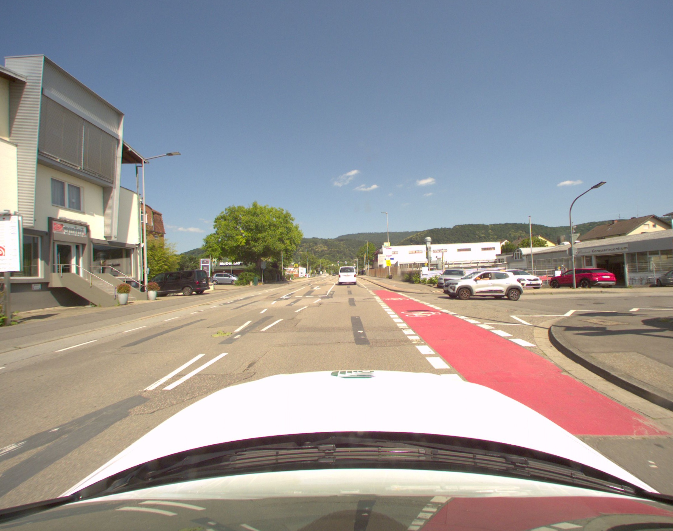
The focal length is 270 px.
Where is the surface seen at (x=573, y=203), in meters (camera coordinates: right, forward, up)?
(15.40, 16.63, 3.98)

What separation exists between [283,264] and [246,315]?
47.9 m

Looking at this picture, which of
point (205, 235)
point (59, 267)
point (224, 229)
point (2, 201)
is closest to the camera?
point (2, 201)

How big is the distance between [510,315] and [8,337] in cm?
1493

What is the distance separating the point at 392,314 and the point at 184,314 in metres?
9.35

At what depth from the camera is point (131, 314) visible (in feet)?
40.5

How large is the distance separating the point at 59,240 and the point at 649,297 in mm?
30308

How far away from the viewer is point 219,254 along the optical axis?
3661cm

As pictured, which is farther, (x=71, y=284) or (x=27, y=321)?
(x=71, y=284)

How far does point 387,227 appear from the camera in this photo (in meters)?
36.8

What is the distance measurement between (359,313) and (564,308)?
23.0ft

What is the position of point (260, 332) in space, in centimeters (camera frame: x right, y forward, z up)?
(-194, 691, -171)

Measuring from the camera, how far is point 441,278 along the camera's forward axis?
710 inches

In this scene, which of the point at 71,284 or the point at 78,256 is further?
the point at 78,256

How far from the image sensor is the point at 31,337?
27.4 feet

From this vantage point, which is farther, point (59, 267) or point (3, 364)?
point (59, 267)

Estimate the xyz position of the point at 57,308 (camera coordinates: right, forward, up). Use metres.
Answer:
(-15.68, 15.76, -2.43)

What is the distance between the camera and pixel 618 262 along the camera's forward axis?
4119cm

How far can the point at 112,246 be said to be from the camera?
65.0ft

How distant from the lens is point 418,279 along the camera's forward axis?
22493 mm

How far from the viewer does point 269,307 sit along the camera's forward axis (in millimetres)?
12105

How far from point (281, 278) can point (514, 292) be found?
1616 inches

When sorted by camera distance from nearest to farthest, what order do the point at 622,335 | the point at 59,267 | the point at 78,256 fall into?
the point at 622,335 < the point at 59,267 < the point at 78,256
